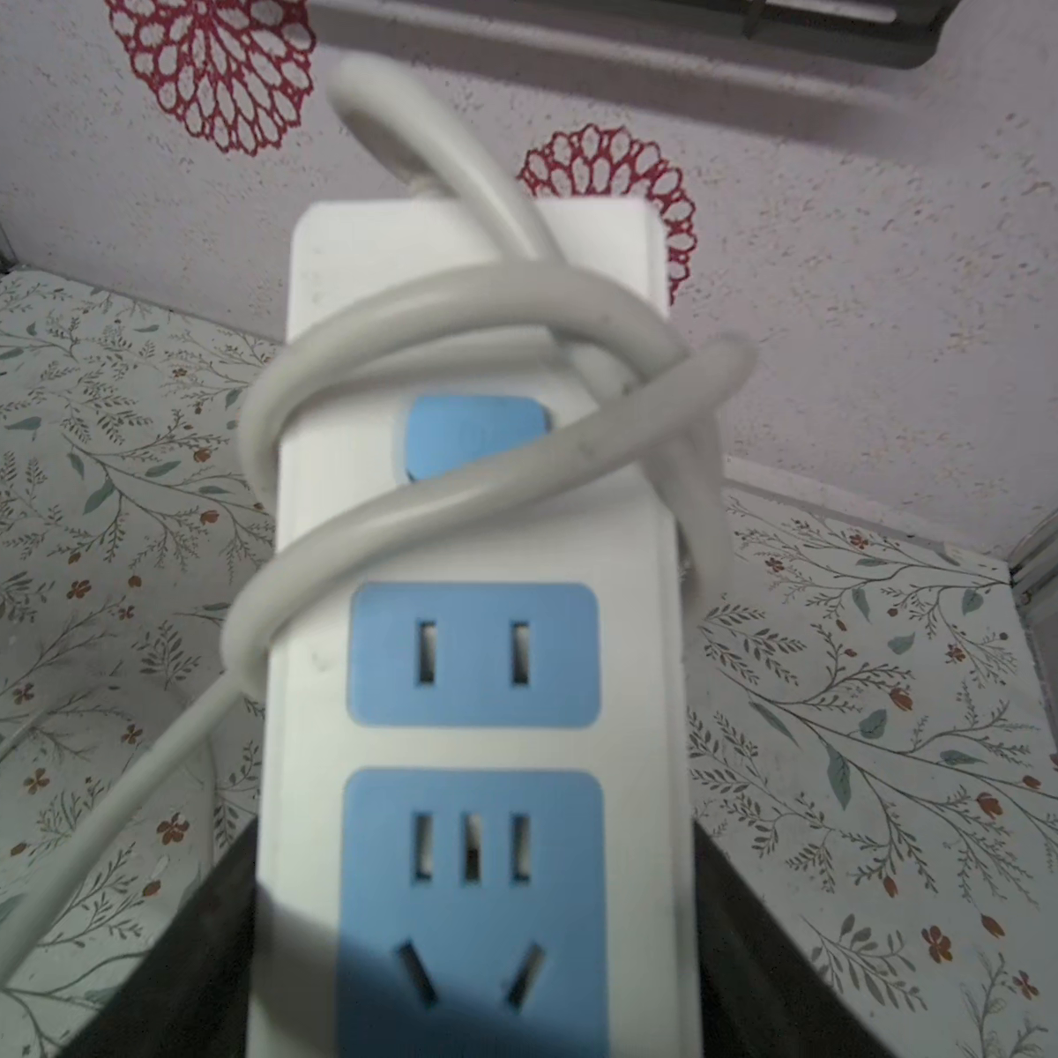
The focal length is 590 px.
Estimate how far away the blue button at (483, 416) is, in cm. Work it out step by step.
Physical size ≈ 1.8 cm
Edge pixels: (405, 444), (532, 399)
Apparent size = √((532 - 405)² + (444 - 399)²) = 135 px
Distance from the camera = focal length × physical size / apparent size = 590 × 1.8 / 135 = 7.9 cm
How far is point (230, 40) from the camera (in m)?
0.515
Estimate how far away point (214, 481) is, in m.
0.540
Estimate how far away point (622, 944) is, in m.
0.072
